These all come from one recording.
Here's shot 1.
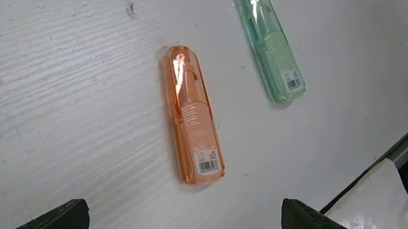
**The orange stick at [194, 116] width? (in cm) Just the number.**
2.6

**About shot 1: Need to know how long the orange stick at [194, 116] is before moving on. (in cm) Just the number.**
8.5

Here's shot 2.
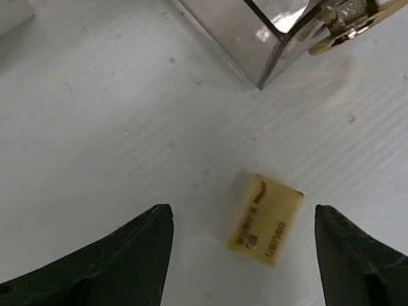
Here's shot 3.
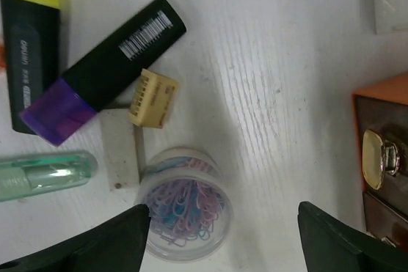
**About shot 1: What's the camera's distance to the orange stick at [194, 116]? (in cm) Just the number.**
21.6

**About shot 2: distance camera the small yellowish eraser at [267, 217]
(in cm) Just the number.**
16.3

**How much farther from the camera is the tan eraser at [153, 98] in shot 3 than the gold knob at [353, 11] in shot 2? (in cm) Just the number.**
2.7

